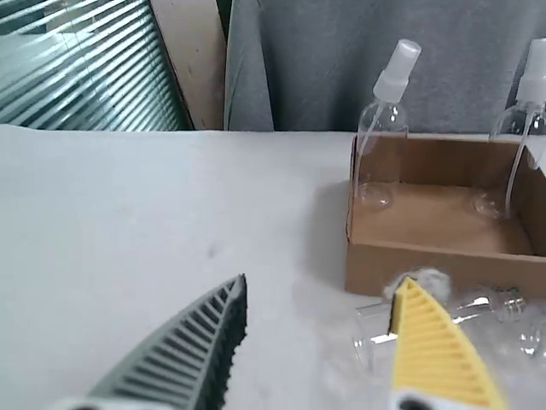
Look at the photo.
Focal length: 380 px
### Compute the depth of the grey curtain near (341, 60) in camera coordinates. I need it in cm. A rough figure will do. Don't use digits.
forty-eight centimetres

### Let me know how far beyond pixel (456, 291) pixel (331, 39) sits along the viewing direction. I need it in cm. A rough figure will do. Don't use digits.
eighteen centimetres

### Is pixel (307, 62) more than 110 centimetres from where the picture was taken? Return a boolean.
false

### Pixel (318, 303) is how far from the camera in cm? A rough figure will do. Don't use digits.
thirty-two centimetres

